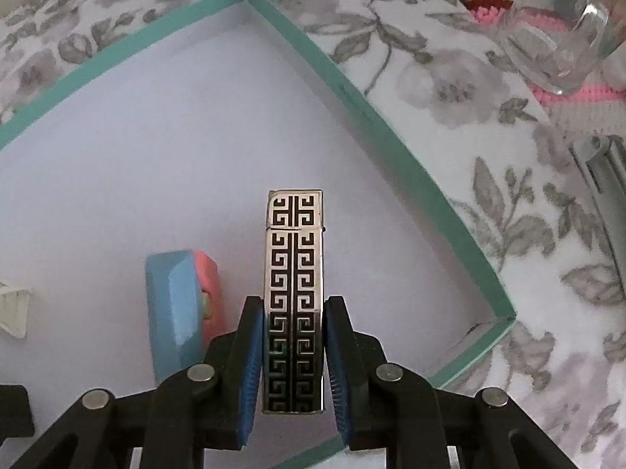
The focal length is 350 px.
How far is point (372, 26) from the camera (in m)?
0.202
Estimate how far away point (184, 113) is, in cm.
18.4
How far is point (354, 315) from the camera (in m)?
0.142
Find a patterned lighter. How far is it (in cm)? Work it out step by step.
Location: (293, 298)
Endpoints: (264, 301), (322, 302)
Span in pixels = √((322 − 264)² + (302 − 301)²) = 58 px
Real span ≈ 1.9 cm
Distance = focal length × real span ÷ span in pixels = 350 × 1.9 ÷ 58 = 11.5 cm
